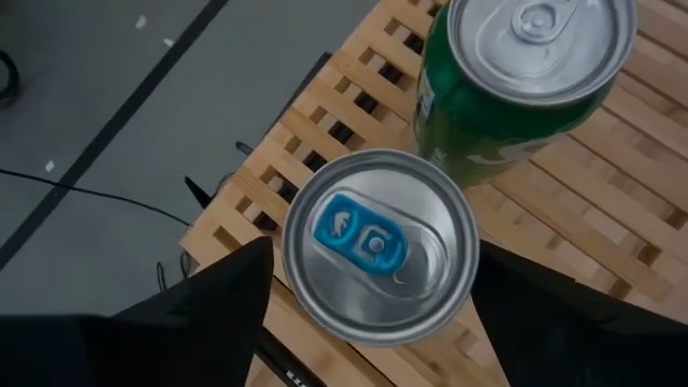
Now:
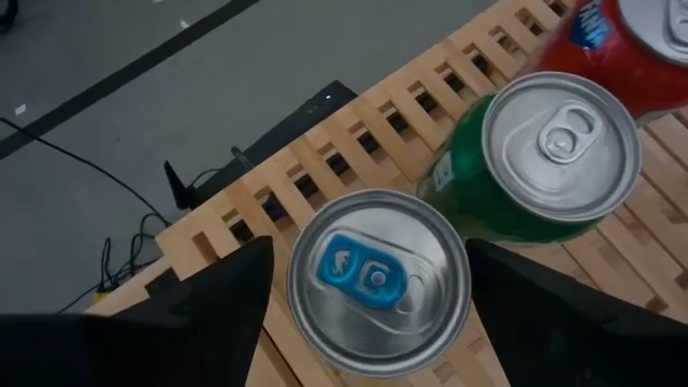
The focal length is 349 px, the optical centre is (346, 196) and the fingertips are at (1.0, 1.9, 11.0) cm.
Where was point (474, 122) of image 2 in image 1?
[440, 29]
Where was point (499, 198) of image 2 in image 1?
[484, 100]
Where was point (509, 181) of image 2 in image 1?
[490, 79]
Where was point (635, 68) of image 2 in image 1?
out of view
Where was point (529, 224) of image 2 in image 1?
[525, 119]
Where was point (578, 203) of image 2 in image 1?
[575, 80]
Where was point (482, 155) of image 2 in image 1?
[456, 60]
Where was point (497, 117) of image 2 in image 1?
[463, 16]
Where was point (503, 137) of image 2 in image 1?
[474, 34]
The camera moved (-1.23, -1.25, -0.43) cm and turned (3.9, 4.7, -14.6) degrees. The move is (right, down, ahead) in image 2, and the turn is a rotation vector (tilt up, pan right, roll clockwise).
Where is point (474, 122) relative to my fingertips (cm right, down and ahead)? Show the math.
Same point in image 1: (440, 29)
Lens distortion: small
Corrected for the turn = (440, 29) rotated by (-3.9, -4.7, 14.6) degrees = (442, 84)
Disparity in y = 84 - 122 = -38 px
Pixels from centre = 84 - 196 = -112 px
Depth = (focal length × move down - pixels from centre × move ahead) / disparity = (349 × (-1.25) - (-112) × (-0.43)) / (-38) = (-436.25 - 48.16) / (-38) = -484.41 / (-38) = 12.7 cm
Right of the camera = (x - centre x) × depth / focal length = (474 - 346) × 12.7 / 349 = 4.7 cm
Down from the camera = (y - centre y) × depth / focal length = (122 - 196) × 12.7 / 349 = -2.7 cm
Offset = (right, down, depth) - fingertips = (4.7, -2.7, 12.7) - (1.0, 1.9, 11.0) = (3.7, -4.6, 1.7) cm
Would the fingertips close on that exact spot? no
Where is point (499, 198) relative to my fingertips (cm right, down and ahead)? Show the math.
Same point in image 1: (484, 100)
Lens distortion: small
Corrected for the turn = (484, 100) rotated by (-3.9, -4.7, 14.6) degrees = (466, 160)
Disparity in y = 160 - 198 = -38 px
Pixels from centre = 160 - 196 = -36 px
Depth = (focal length × move down - pixels from centre × move ahead) / disparity = (349 × (-1.25) - (-36) × (-0.43)) / (-38) = (-436.25 - 15.48) / (-38) = -451.73 / (-38) = 11.9 cm
Right of the camera = (x - centre x) × depth / focal length = (499 - 346) × 11.9 / 349 = 5.2 cm
Down from the camera = (y - centre y) × depth / focal length = (198 - 196) × 11.9 / 349 = 0.1 cm
Offset = (right, down, depth) - fingertips = (5.2, 0.1, 11.9) - (1.0, 1.9, 11.0) = (4.2, -1.8, 0.9) cm
Would the fingertips close on that exact spot? no
